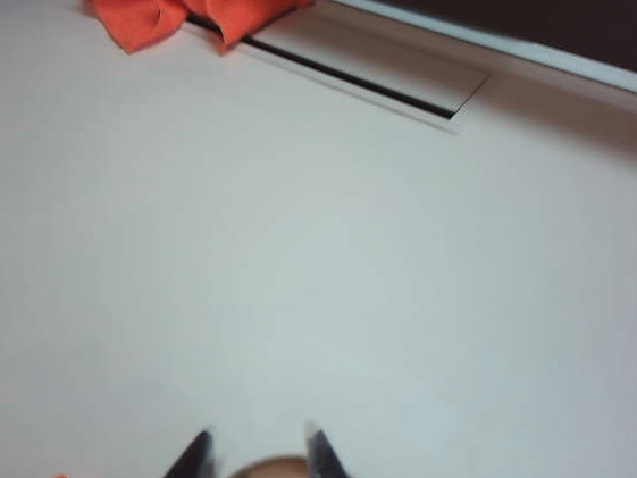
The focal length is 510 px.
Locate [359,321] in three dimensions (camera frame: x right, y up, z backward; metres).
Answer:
(0.022, -0.045, -0.280)

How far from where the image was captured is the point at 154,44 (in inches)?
19.10

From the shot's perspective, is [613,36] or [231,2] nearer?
[613,36]

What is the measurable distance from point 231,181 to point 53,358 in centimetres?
15.6

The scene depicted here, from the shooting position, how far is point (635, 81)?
459 mm

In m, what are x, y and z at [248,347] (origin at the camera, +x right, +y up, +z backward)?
(-0.036, -0.056, -0.265)

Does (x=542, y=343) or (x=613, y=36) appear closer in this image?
(x=542, y=343)

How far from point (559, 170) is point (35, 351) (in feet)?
1.156

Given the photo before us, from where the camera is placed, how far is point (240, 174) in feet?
1.180

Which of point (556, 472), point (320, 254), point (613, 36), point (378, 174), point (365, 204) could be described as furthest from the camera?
point (613, 36)

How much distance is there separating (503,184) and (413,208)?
2.81 inches

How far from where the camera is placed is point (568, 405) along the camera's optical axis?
0.252m

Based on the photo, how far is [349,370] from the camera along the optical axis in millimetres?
260

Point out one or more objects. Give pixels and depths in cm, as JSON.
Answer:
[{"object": "tabletop", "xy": [336, 73], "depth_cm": 46.0}]

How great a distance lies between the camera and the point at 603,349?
0.901 feet

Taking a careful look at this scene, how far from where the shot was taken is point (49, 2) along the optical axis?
54.2cm

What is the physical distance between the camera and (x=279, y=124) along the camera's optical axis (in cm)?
40.3

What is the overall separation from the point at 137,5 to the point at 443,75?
0.313 meters
